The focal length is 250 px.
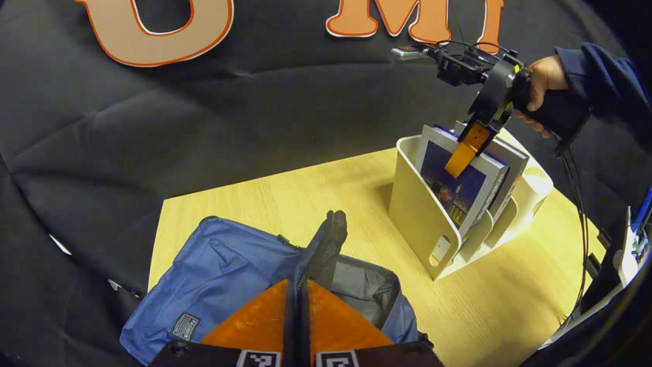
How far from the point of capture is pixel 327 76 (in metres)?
0.493

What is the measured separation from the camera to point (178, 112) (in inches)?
16.97

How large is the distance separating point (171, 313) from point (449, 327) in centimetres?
44.3

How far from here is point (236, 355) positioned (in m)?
0.060

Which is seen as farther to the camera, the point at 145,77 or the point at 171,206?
the point at 171,206

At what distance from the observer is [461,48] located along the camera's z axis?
0.481 m

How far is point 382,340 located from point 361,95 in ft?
1.893

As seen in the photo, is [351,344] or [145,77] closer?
[351,344]

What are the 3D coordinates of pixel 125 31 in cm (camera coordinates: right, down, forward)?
(-34.1, -31.9, 24.0)

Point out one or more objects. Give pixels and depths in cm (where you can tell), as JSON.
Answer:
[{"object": "blue schoolbag", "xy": [214, 270], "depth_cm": 31.7}, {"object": "dark sleeve", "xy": [599, 85]}, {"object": "white bookshelf", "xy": [415, 209], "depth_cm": 43.6}]

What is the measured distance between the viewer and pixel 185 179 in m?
0.579

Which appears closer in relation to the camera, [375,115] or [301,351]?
[301,351]

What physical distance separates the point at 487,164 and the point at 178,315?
1.596 ft

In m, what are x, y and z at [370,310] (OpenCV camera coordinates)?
(0.076, 0.220, 0.328)

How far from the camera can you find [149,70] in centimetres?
33.2

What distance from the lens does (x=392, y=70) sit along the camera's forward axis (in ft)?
1.727

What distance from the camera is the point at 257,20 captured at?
1.115ft

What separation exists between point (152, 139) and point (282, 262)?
1.387 ft
